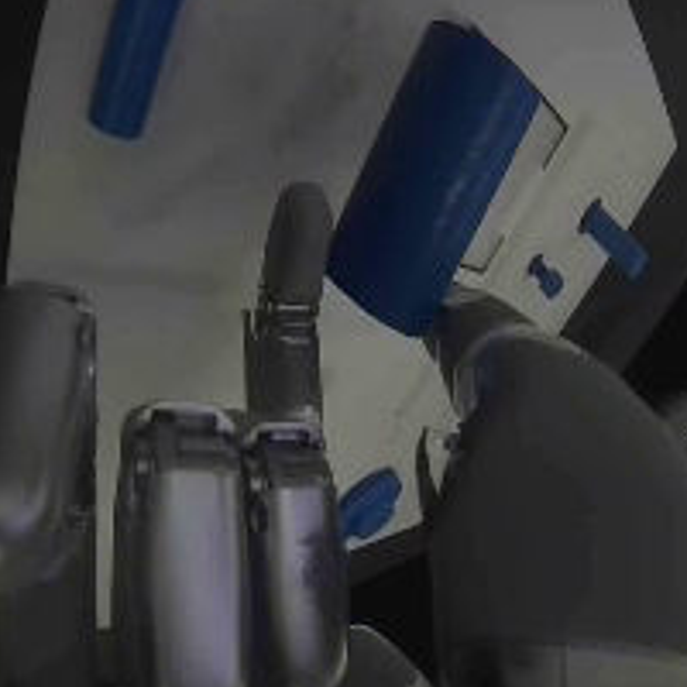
Is point (506, 276) nearer the camera than point (12, 249), or is it the reverse?
A: point (506, 276)
B: point (12, 249)
-> B
whats closer to the camera point (97, 204) or point (355, 70)
A: point (355, 70)
B: point (97, 204)
-> B
What's the depth of point (221, 80) in this frame?
A: 11.9 centimeters
B: 6.4 centimeters
-> A
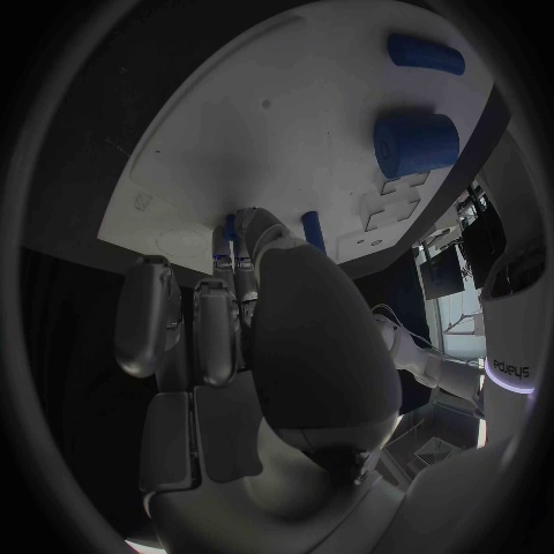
Is point (403, 195) nearer the camera than point (200, 181), or is it the reverse?
A: point (403, 195)
B: point (200, 181)
-> B
whats closer to the camera point (204, 176) or the small upright blue peg at (313, 229)
A: the small upright blue peg at (313, 229)
B: point (204, 176)
-> B
What's the depth of point (252, 174) in this frame?
A: 14.0 centimeters
B: 22.0 centimeters
C: 8.9 centimeters
-> C
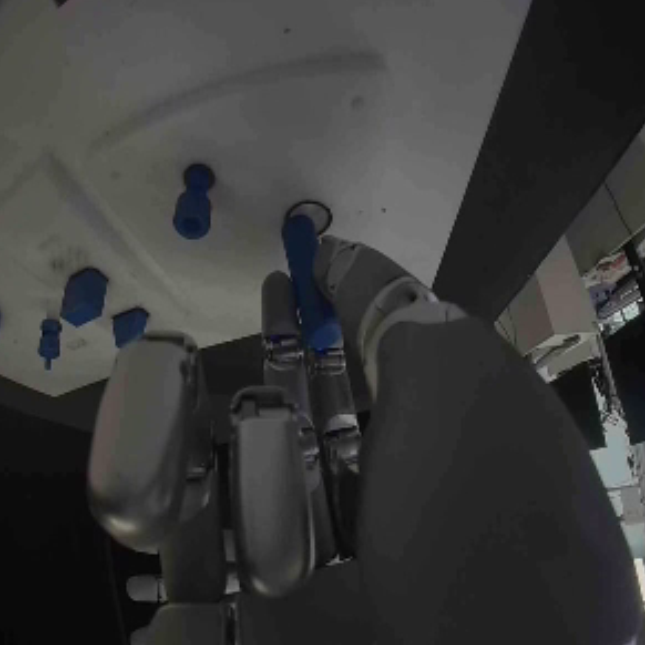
Is the short pin at (198, 198) nearer the camera than point (207, 355), or is it the reverse?
A: point (207, 355)
B: the short pin at (198, 198)
-> B
whats closer to the camera point (278, 171) or point (249, 344)
A: point (278, 171)
B: point (249, 344)
-> A
What's the depth of point (402, 94) in this frame?
A: 4.6 centimeters
B: 10.1 centimeters
-> B
